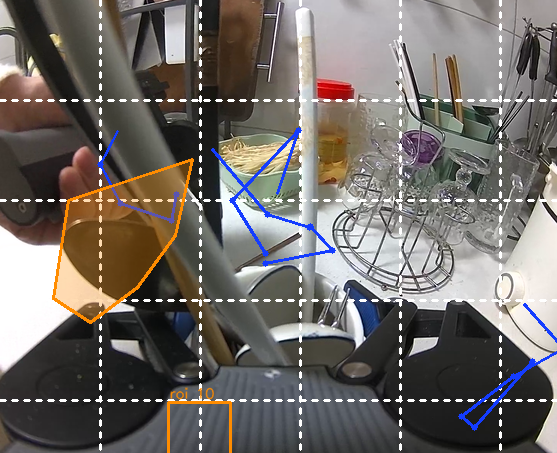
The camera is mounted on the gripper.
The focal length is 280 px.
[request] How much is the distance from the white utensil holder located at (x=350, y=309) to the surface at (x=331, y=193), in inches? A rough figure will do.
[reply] 14
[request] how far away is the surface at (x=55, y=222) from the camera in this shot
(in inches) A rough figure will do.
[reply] 4
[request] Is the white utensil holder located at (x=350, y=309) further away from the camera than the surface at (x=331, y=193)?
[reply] No
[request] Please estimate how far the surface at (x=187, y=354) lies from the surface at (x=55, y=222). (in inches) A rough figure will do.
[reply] 4
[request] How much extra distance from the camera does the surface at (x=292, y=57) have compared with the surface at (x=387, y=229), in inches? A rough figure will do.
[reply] 4
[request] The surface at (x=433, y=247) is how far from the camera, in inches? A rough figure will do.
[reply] 13
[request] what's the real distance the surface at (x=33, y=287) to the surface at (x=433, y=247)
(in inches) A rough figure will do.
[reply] 20
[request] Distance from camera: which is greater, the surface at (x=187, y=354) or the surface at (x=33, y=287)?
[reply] surface at (x=33, y=287)
